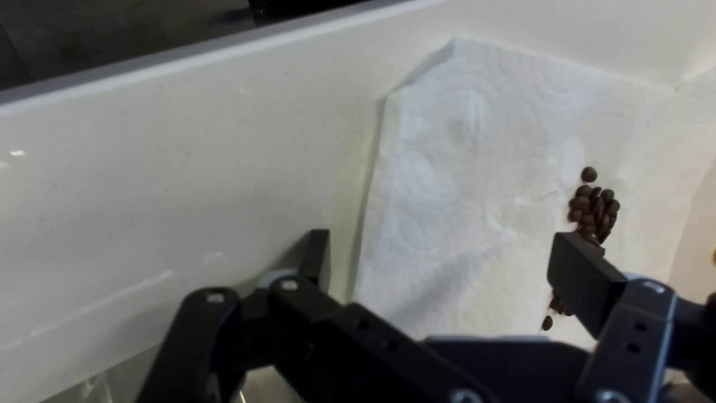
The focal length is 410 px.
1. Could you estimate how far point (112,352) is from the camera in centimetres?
13.0 cm.
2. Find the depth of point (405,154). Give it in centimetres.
15.8 cm.
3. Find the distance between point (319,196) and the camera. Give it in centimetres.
14.7 cm.
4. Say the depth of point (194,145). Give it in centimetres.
12.0 cm.
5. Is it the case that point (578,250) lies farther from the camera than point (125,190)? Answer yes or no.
Yes.
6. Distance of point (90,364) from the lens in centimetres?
12.8 cm.
